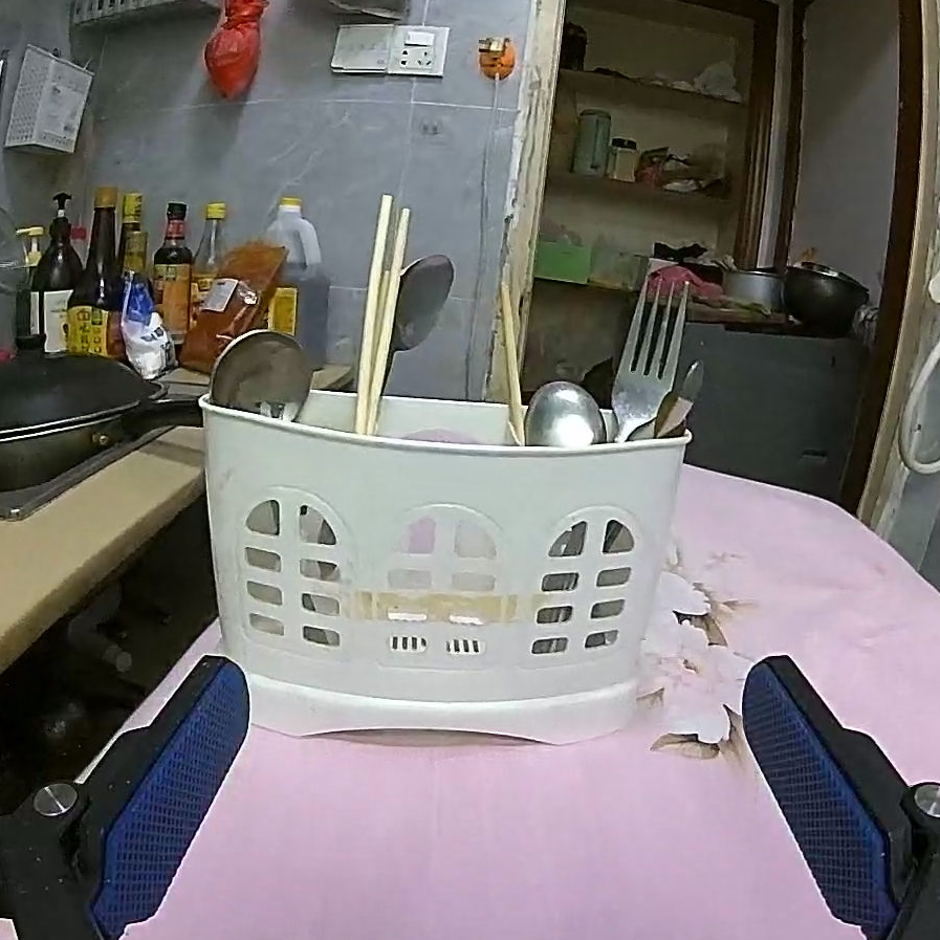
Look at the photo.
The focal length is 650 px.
Prompt: Which border of the image, left or right, is farther from the dark wok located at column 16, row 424?
[a] right
[b] left
Response: a

Prompt: Which side edge, left or right, could the dark wok reach only after the longer sideways trip?
[a] right
[b] left
Response: a

